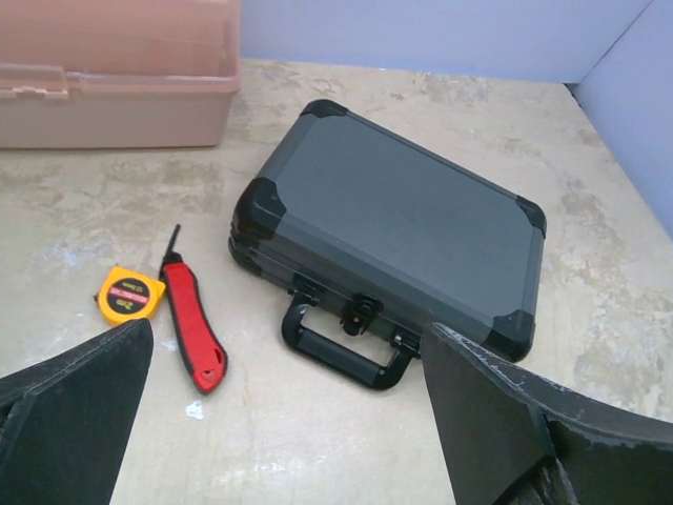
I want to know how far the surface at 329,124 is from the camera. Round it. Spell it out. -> Fifty-three centimetres
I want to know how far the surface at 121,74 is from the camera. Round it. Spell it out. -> Forty-five centimetres
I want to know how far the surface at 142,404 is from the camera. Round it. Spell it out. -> Forty-one centimetres
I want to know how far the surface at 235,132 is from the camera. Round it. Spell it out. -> Sixty-two centimetres
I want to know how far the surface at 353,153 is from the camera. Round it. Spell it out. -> Fifty-one centimetres
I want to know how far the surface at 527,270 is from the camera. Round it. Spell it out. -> Fifty centimetres
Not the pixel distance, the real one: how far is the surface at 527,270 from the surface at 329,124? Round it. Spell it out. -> Twenty-seven centimetres
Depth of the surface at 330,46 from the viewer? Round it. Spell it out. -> Seventy-three centimetres
